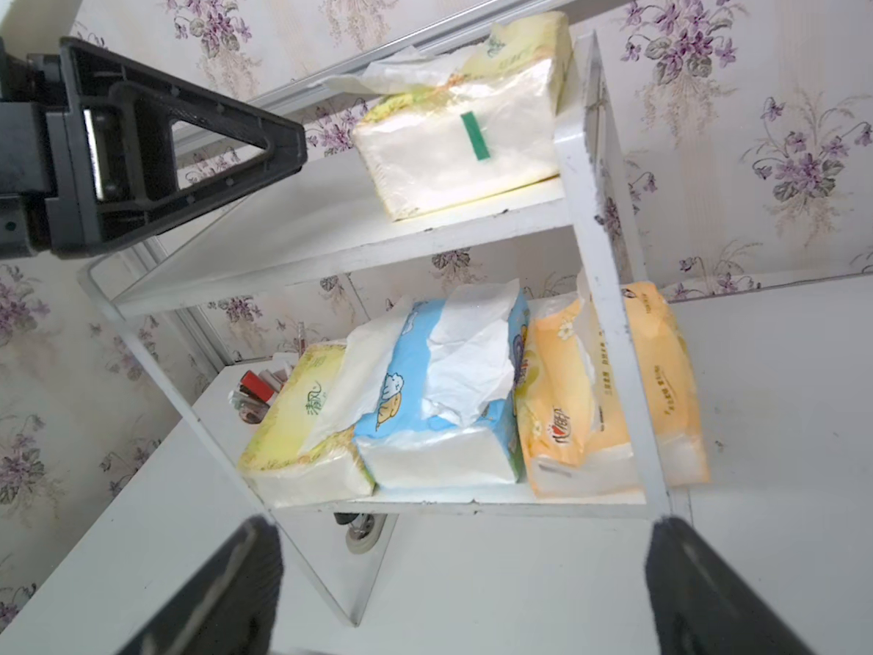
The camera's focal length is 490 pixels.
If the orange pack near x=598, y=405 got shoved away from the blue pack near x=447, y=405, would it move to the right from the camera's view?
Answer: yes
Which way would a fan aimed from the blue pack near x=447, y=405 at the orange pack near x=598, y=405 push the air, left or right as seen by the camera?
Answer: right
